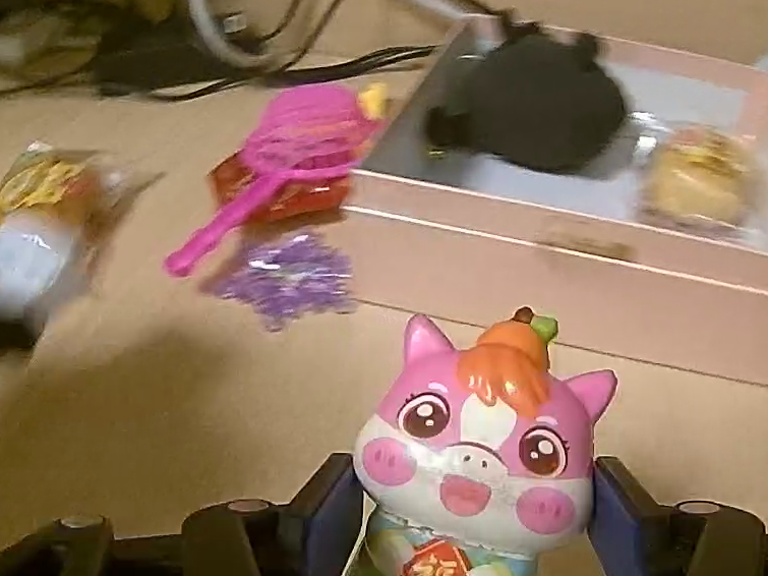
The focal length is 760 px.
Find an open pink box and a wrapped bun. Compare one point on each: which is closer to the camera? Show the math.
Open pink box: at (564, 268), depth: about 29.9 cm
Wrapped bun: at (701, 171), depth: about 37.8 cm
Compare the depths: 29.9 < 37.8
Closer: open pink box
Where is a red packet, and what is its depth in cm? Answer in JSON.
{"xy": [243, 181], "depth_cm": 38.1}
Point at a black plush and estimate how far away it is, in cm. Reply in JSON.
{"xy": [533, 105], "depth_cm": 38.8}
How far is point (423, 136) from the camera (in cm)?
38.7
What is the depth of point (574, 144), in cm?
40.9
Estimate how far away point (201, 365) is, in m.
0.30
